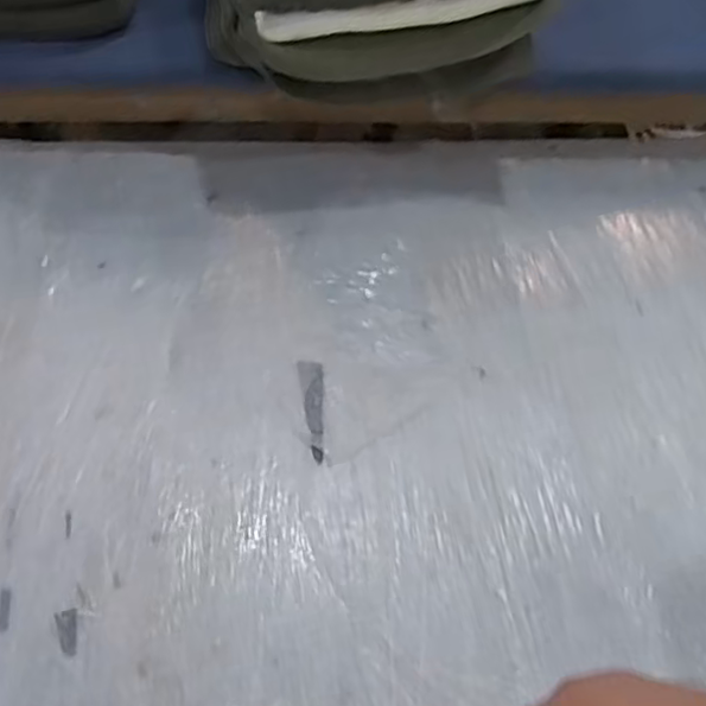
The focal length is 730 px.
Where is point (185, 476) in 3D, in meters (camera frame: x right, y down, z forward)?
(-0.211, 0.155, 0.886)

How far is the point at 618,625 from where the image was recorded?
2.768ft

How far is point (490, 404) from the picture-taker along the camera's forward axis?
1016 millimetres

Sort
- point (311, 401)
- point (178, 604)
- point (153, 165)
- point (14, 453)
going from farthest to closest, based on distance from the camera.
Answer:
point (153, 165), point (311, 401), point (14, 453), point (178, 604)

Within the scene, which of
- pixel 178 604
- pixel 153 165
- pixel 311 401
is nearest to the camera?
pixel 178 604

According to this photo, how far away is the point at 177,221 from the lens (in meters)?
1.159

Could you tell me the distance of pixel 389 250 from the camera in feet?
3.881

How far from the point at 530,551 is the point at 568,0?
107.1 centimetres

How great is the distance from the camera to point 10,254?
3.483 feet

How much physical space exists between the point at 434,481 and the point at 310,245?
1.432 ft

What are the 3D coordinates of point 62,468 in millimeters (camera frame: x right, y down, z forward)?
(-368, 145, 866)

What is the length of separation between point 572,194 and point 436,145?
234 mm

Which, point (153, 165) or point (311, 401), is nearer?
point (311, 401)

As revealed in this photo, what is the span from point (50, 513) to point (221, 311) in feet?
1.249

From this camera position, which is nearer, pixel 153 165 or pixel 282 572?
pixel 282 572

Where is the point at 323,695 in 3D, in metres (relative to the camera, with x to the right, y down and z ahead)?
(-0.034, 0.368, 0.768)

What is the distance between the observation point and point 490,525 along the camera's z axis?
0.906 metres

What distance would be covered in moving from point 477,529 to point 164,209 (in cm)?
68.3

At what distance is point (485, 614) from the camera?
2.760 ft

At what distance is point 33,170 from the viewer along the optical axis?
3.849ft

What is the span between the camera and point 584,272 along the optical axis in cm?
118.3

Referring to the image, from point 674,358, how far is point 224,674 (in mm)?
729

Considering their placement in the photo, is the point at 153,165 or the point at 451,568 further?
the point at 153,165
